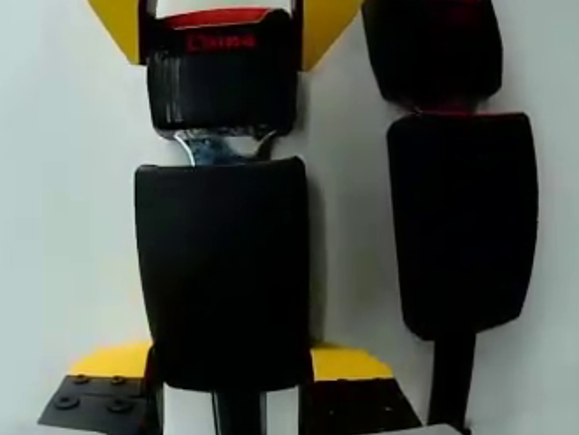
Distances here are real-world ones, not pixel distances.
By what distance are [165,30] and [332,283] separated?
0.10 meters

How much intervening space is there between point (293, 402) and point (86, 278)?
0.09 m

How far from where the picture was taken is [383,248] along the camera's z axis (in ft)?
0.44

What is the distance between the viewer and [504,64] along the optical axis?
0.455ft

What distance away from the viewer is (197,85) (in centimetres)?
10.7

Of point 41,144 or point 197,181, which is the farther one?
point 41,144

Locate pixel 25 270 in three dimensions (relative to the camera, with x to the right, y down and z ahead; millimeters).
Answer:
(-107, 26, 125)

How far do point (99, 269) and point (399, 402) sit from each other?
11.2 cm

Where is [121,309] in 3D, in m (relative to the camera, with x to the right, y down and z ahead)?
(-0.061, 0.037, 0.127)

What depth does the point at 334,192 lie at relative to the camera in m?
0.13

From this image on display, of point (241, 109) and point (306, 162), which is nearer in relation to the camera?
point (241, 109)

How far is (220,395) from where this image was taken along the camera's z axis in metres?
0.11

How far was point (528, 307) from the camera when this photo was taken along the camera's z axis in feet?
0.45

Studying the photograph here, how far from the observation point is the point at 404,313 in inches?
4.76

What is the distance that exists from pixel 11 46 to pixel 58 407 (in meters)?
0.16

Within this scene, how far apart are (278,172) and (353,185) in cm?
4.1

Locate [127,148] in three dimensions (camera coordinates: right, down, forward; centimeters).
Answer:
(-6.0, -2.5, 12.8)

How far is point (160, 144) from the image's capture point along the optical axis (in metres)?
0.13

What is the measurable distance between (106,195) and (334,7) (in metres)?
0.10

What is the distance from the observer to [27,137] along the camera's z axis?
0.12m
